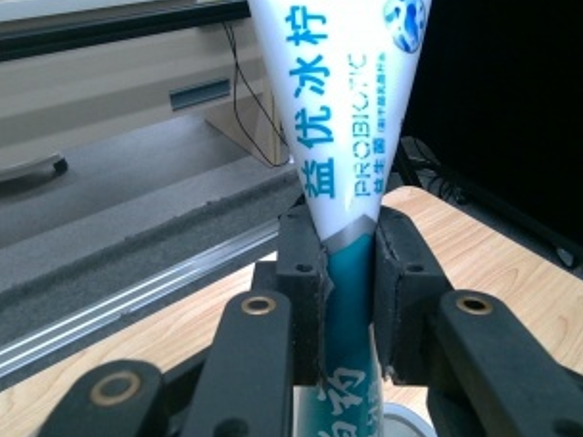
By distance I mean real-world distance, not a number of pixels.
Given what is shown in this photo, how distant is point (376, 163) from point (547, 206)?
1388 mm

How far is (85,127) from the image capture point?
1.189 m

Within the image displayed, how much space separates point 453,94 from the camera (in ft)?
4.401

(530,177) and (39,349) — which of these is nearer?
(39,349)

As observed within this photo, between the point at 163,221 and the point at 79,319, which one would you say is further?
the point at 163,221

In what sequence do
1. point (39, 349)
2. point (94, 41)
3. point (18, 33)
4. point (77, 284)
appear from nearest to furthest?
point (18, 33), point (94, 41), point (39, 349), point (77, 284)

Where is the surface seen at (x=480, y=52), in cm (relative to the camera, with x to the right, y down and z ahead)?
(55.1, -48.4, 119.3)

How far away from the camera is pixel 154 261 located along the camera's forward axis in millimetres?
1315

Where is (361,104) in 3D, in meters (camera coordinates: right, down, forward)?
(0.014, -0.023, 0.084)

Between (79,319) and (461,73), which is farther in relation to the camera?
(461,73)

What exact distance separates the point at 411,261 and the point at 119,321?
1.177 meters

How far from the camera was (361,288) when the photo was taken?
9.1cm

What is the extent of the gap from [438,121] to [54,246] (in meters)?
1.341

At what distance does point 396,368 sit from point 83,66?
1253 millimetres

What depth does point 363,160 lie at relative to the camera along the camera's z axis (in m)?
0.087

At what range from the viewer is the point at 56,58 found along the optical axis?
1.059 m

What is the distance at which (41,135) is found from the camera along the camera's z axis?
1.127 metres

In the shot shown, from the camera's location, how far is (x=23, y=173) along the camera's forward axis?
5.005 ft

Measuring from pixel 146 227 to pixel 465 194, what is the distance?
1136 millimetres

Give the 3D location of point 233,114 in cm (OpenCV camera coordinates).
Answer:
(-24.4, -43.8, 174.1)

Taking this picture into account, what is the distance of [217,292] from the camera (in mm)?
414

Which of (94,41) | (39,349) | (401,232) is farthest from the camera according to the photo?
(39,349)

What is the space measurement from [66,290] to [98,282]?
8.9 centimetres
